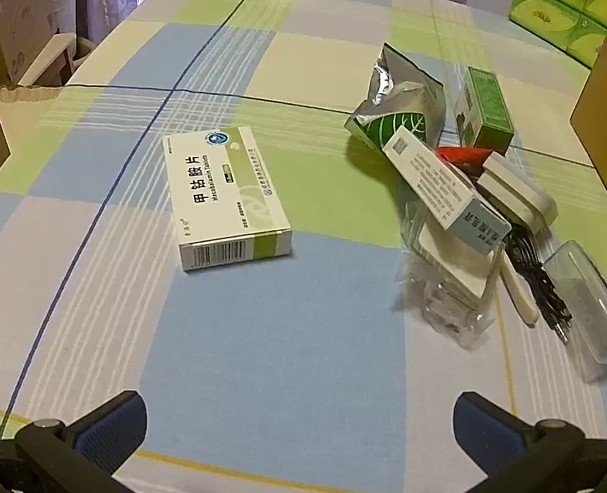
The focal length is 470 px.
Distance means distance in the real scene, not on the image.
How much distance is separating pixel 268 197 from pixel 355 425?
0.156m

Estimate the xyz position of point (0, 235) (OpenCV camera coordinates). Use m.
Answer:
(-0.223, -0.012, 0.297)

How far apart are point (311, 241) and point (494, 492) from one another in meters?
0.263

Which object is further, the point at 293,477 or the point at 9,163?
the point at 9,163

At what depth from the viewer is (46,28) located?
1.178 metres

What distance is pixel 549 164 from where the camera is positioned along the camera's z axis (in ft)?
1.424

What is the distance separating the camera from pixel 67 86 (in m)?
0.443

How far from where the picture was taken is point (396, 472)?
0.221 meters

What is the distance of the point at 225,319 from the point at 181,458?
88mm

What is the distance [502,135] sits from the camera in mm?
365

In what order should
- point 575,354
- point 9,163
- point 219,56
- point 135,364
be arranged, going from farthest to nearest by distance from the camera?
point 219,56 → point 9,163 → point 575,354 → point 135,364

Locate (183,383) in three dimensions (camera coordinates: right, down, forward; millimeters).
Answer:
(-66, 74, 243)

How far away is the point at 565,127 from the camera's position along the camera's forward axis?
1.622ft

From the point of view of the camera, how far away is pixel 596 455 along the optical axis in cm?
7.6

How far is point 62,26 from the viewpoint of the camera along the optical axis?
1.335 meters

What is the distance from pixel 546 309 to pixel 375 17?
505 mm

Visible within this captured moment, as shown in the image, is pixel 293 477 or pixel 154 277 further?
pixel 154 277

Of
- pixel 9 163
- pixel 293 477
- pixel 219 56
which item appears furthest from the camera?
pixel 219 56

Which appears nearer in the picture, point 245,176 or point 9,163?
point 245,176

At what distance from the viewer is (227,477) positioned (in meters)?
0.212

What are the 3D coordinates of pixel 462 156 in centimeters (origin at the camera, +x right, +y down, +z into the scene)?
(12.5, -7.3, 35.3)

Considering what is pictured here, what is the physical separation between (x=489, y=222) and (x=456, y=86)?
320 millimetres

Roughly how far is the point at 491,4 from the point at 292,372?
1.440m
